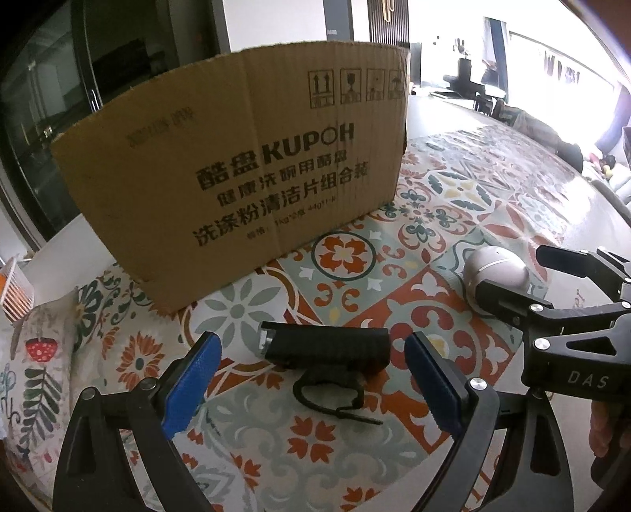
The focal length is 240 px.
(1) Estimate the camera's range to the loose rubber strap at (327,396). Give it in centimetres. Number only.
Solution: 12.2
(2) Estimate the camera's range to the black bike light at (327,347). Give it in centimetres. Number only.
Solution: 11.6
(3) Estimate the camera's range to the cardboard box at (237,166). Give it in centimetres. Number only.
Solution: 11.9
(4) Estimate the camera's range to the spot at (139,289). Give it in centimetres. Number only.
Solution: 18.5
